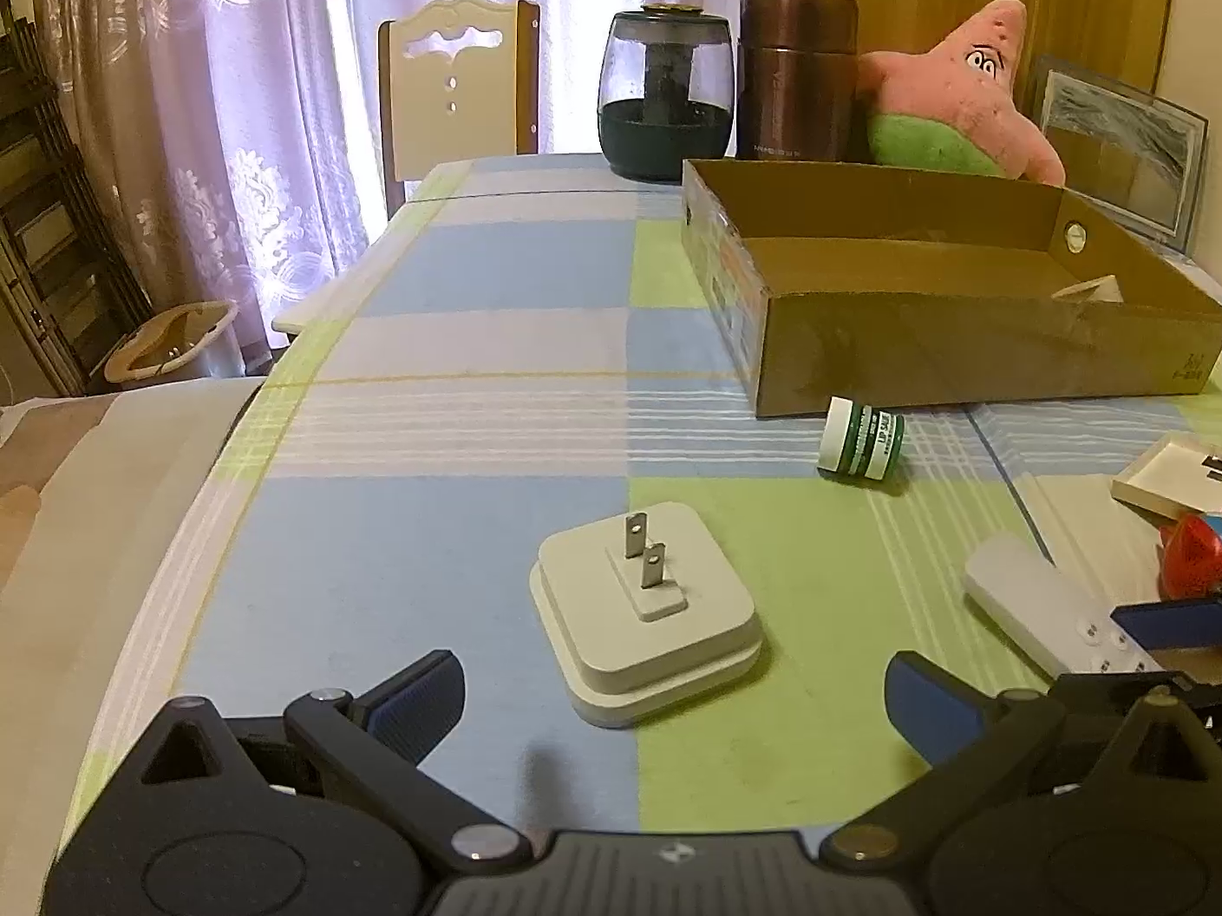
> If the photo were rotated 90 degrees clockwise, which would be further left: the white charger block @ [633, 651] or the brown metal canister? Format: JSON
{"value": "the white charger block"}
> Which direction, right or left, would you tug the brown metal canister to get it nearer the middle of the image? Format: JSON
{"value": "left"}
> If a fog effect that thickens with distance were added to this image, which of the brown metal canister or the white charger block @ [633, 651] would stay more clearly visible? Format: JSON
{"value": "the white charger block"}
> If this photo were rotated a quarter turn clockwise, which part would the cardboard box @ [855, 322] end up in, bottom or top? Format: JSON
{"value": "bottom"}
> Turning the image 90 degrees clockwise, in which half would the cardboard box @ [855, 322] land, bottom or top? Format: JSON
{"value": "bottom"}
